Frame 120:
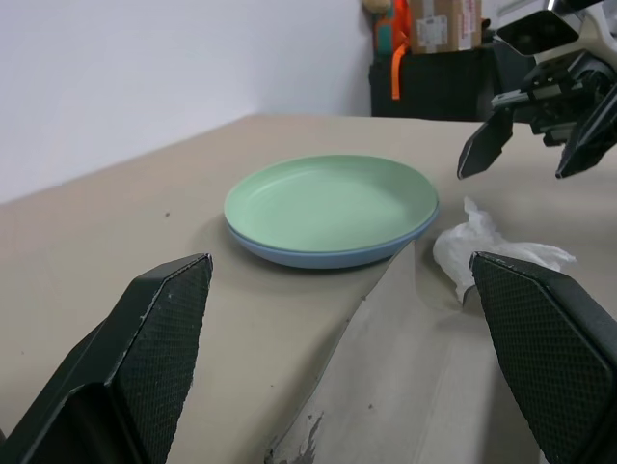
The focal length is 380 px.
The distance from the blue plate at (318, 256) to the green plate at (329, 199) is one hundred twenty-four millimetres.
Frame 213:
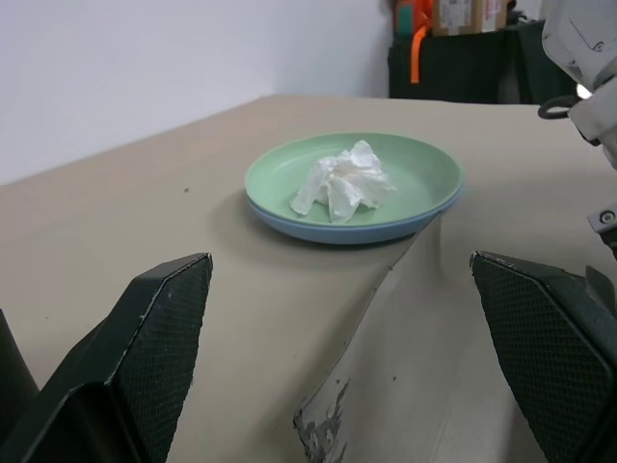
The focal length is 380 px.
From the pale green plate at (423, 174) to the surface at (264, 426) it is two hundred sixty-four millimetres.
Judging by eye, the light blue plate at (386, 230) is two hundred fifty-eight millimetres from the camera.
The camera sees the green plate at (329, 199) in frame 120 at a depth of three hundred seventy-seven millimetres.
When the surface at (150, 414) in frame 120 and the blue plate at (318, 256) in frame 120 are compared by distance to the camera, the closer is the surface at (150, 414) in frame 120.
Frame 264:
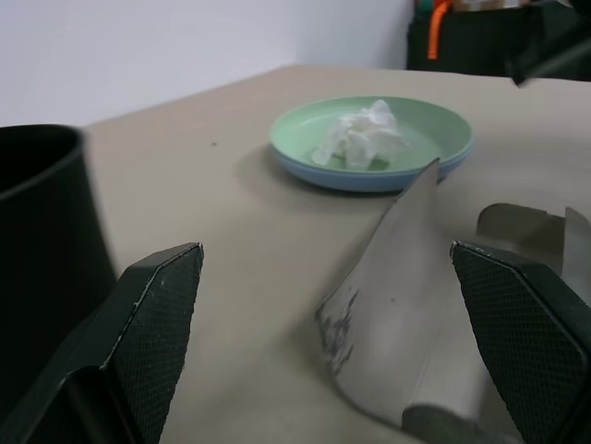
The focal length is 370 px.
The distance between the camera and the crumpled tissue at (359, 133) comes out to three hundred twenty-nine millimetres.
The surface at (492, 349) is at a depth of eighty-three millimetres.
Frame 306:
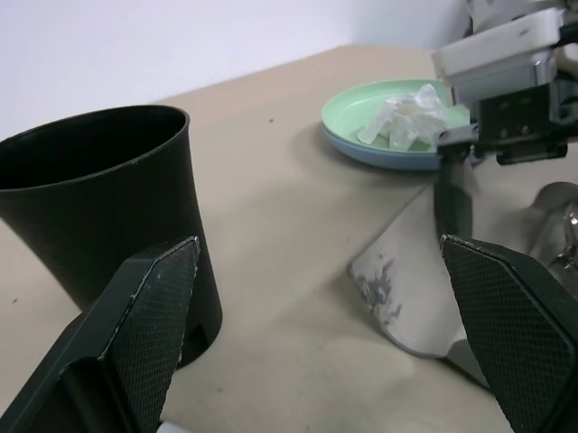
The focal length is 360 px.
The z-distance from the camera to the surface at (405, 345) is one hundred seventy-six millimetres.
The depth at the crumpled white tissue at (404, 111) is three hundred forty-five millimetres.
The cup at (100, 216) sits one hundred twenty-one millimetres from the camera.
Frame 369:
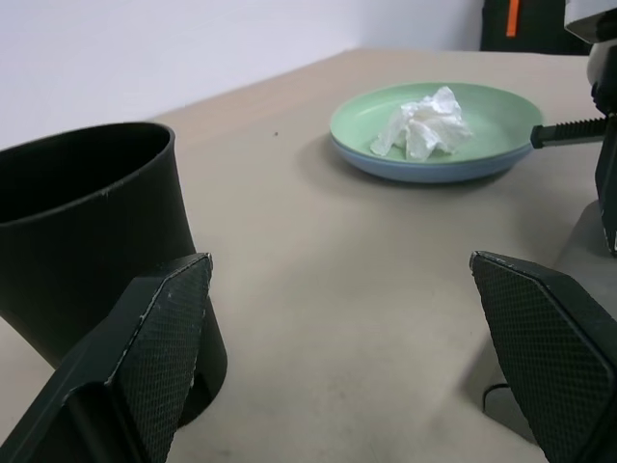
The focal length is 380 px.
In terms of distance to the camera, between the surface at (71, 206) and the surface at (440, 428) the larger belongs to the surface at (440, 428).
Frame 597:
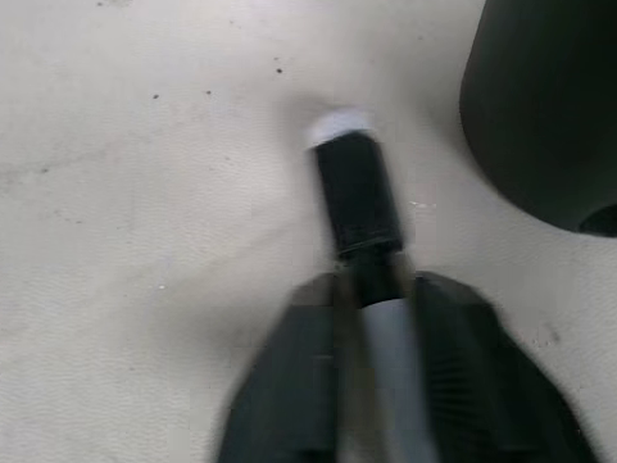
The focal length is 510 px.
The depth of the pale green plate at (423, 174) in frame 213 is three hundred forty-seven millimetres.
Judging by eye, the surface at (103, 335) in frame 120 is sixty-three millimetres from the camera.
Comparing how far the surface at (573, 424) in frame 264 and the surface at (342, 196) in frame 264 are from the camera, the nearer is the surface at (573, 424) in frame 264.
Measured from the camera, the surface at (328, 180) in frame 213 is three hundred twenty-two millimetres away.
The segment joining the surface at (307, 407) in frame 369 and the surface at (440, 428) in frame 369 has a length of fifty-five millimetres.
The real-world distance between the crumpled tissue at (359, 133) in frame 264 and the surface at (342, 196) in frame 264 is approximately seventy-five millimetres.
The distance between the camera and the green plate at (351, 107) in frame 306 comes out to four hundred twelve millimetres.
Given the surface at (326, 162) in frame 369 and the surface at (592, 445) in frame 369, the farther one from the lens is the surface at (326, 162) in frame 369.
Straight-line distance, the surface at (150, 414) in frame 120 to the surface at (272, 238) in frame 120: two hundred fifty-six millimetres.
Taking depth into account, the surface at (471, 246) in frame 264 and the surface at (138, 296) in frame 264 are eighty-one millimetres apart.
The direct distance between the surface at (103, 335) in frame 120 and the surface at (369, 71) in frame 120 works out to one thousand two hundred twenty-seven millimetres.
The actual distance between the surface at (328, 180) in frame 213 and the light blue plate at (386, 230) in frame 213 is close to eighty-six millimetres.
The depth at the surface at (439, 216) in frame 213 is two hundred sixty-seven millimetres.
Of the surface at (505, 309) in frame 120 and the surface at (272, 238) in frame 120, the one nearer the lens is the surface at (505, 309) in frame 120.
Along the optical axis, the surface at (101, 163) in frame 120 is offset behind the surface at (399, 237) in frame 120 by three hundred thirty-nine millimetres.
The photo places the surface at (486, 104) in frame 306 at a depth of one hundred eighty-three millimetres.
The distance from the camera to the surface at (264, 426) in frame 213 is one hundred fifty-six millimetres.
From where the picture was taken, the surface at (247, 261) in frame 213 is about two hundred seventy-one millimetres away.
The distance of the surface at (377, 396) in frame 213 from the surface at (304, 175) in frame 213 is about two hundred fifty-two millimetres.
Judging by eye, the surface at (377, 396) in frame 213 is one hundred fifty-seven millimetres from the camera.
